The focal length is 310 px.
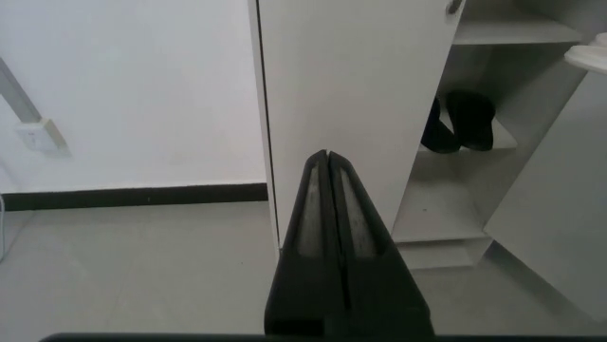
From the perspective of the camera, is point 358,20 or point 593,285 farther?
point 593,285

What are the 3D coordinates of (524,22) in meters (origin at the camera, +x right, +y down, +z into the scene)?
(0.349, -0.238, 0.487)

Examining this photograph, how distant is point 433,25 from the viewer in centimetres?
35.7

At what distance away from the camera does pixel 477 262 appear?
746mm

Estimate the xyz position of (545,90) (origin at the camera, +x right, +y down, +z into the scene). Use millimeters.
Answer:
(409, -140, 522)

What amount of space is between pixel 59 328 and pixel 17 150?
430 millimetres

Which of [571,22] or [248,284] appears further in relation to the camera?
[248,284]

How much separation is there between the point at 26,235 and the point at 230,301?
0.600 metres

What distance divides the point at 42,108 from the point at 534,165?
98.9cm

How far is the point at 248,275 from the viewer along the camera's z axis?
2.466 feet

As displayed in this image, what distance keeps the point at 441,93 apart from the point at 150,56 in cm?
62.8

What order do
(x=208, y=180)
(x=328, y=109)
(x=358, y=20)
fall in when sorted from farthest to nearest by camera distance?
(x=208, y=180)
(x=328, y=109)
(x=358, y=20)

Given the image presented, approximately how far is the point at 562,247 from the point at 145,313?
2.749 ft

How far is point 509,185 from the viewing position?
2.006ft

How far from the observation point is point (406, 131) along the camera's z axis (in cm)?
46.2

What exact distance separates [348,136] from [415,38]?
15.3 centimetres

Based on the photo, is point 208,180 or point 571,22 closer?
point 571,22

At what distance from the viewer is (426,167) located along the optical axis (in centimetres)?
82.2

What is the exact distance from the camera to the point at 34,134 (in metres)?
0.693

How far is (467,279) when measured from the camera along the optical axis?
75.5 centimetres

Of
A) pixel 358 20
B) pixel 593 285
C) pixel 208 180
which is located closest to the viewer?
pixel 358 20

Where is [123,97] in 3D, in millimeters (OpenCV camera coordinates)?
(-388, -166, 674)

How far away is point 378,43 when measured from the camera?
0.365 meters
